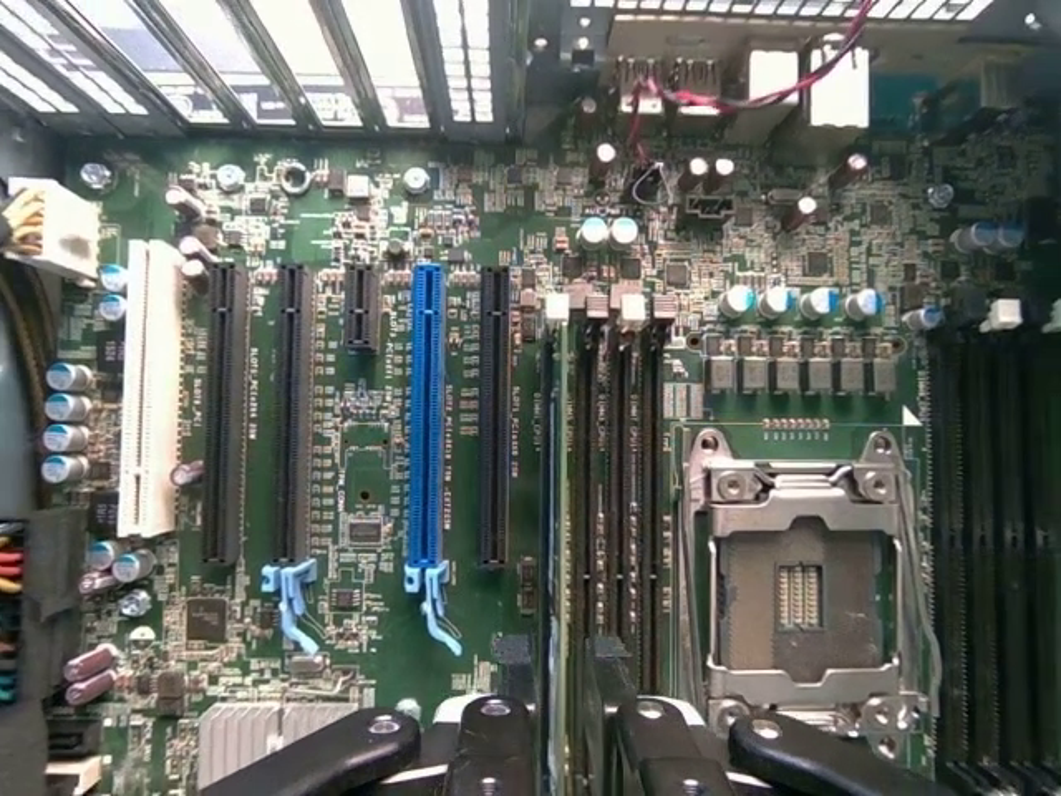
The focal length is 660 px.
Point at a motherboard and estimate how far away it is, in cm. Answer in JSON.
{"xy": [418, 418], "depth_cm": 19.5}
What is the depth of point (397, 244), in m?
0.203
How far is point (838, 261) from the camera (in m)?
0.211
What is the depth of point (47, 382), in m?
0.197
